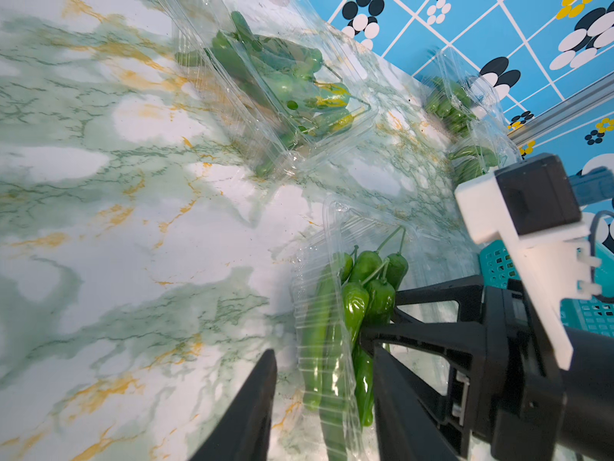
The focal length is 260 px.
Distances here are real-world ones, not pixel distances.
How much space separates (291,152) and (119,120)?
0.127m

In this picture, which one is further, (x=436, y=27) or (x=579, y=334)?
(x=436, y=27)

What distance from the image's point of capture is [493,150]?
0.406 m

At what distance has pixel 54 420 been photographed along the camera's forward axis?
0.136 m

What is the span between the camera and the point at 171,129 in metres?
0.209

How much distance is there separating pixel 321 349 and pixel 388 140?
29.5 cm

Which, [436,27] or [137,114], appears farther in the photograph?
[436,27]

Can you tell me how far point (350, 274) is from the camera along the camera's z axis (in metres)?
0.207

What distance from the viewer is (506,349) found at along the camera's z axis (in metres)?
0.124

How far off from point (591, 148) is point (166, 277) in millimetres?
917

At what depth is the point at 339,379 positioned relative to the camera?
167 millimetres

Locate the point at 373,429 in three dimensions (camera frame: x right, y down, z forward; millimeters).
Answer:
(53, 146, 209)

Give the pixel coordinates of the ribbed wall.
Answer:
(309,303)

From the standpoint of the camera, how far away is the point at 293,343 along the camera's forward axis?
206mm

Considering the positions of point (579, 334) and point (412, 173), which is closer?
point (579, 334)

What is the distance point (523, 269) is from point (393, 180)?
0.774 ft

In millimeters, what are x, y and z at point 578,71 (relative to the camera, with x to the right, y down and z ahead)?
(622, -340, 537)

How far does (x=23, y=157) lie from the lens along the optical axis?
6.27 inches
